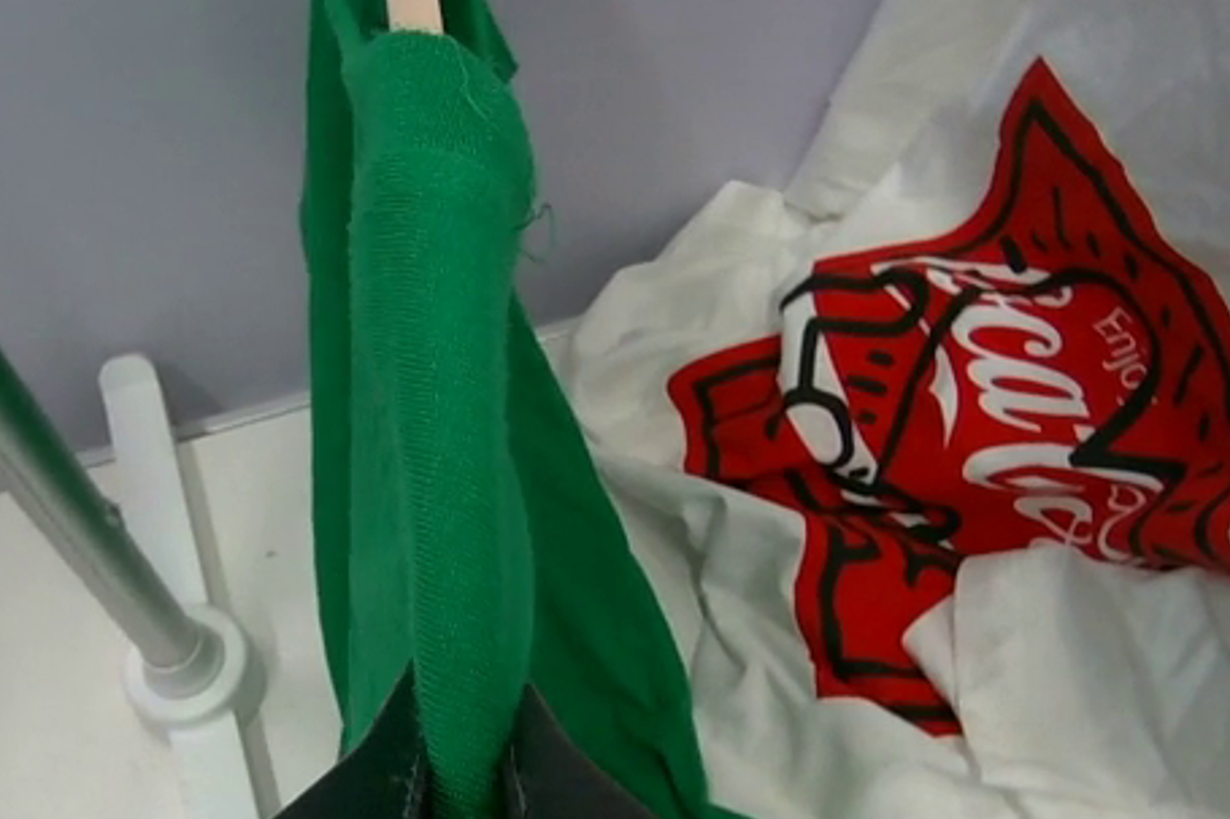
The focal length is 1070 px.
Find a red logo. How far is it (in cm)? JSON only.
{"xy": [1020, 377], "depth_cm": 40.9}
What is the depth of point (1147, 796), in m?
0.367
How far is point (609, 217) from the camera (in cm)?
56.6
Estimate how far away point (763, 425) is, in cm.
45.9
